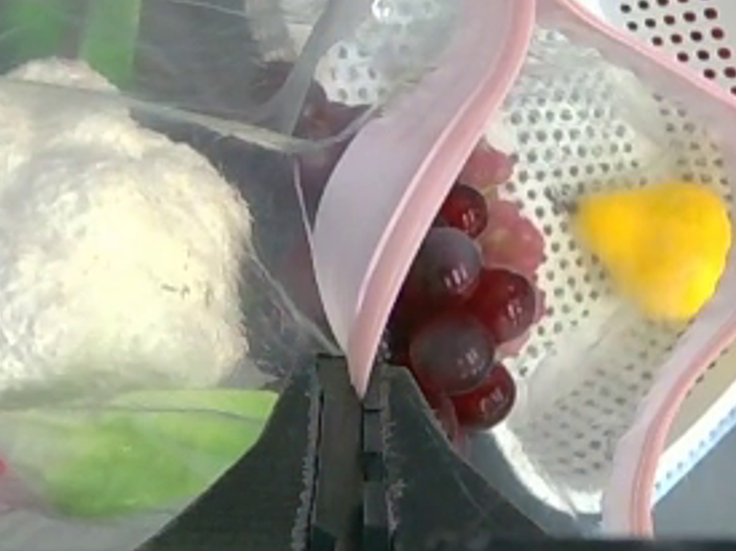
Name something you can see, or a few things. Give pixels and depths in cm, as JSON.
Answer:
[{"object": "white bulb", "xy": [44, 239], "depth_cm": 21.5}]

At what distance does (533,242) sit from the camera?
52.8cm

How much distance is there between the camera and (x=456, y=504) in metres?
0.09

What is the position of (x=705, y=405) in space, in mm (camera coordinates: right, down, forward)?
(179, 69, 559)

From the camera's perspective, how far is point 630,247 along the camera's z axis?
1.866ft

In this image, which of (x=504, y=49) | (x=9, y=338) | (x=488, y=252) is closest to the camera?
(x=504, y=49)

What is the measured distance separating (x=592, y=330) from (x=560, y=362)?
29 millimetres

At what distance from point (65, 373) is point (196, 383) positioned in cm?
2.7

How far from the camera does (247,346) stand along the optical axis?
0.22m

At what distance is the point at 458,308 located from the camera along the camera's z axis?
0.50m

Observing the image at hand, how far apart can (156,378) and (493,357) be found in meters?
0.29

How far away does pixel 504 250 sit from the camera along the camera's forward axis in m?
0.52

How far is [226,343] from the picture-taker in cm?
22.3

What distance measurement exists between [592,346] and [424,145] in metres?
0.47

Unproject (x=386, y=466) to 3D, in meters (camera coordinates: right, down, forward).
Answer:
(0.002, 0.018, 0.101)

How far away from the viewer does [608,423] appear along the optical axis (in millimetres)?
568

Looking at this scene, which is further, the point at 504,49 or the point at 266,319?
the point at 266,319

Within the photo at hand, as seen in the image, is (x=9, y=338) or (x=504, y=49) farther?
(x=9, y=338)
